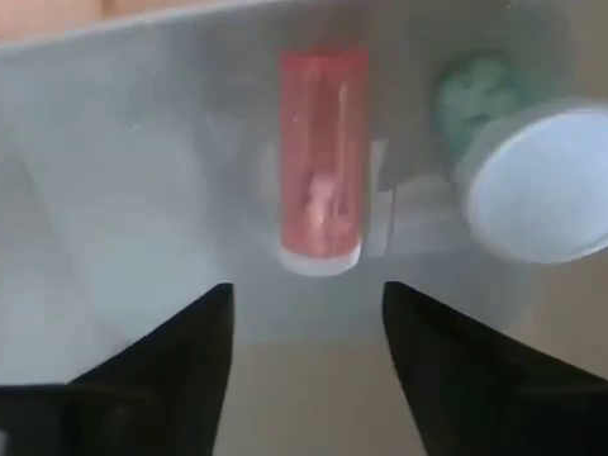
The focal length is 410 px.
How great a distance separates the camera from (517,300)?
155 millimetres

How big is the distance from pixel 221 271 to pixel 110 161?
2.33 inches

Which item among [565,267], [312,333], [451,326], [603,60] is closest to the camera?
[451,326]

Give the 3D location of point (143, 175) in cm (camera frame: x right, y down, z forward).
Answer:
(-5.9, -1.9, 14.8)

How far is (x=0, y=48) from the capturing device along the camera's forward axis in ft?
0.423

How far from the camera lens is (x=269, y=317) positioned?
0.563 ft

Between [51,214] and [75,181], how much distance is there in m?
0.022

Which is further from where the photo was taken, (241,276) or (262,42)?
(241,276)

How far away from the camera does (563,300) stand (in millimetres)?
155

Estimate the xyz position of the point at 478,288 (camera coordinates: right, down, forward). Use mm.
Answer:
(63, 22, 153)

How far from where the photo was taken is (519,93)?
12.0cm

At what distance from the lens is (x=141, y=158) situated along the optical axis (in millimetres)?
145

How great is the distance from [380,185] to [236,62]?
6.1 cm

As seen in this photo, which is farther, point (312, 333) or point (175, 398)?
point (312, 333)

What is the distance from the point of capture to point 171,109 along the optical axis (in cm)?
13.5

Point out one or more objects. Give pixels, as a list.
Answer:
- white-capped bottle [552,171]
- reddish bottle [323,157]

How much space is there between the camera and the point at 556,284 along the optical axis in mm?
152

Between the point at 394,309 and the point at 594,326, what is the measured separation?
0.107 m
